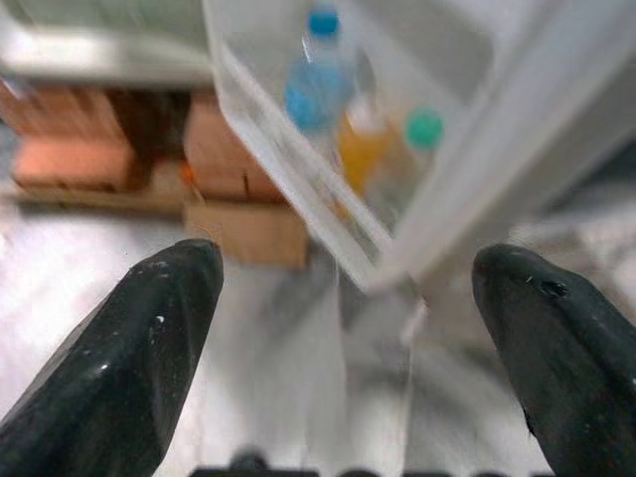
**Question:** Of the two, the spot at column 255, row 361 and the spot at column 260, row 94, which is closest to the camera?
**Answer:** the spot at column 260, row 94

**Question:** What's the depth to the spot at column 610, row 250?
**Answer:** ~86.2 centimetres

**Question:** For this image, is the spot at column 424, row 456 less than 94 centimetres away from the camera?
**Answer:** yes

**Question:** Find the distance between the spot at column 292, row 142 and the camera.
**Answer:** ~42.7 centimetres

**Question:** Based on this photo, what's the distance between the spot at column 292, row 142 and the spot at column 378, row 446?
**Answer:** ~51.5 centimetres

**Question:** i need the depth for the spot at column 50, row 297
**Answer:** ~74.3 centimetres

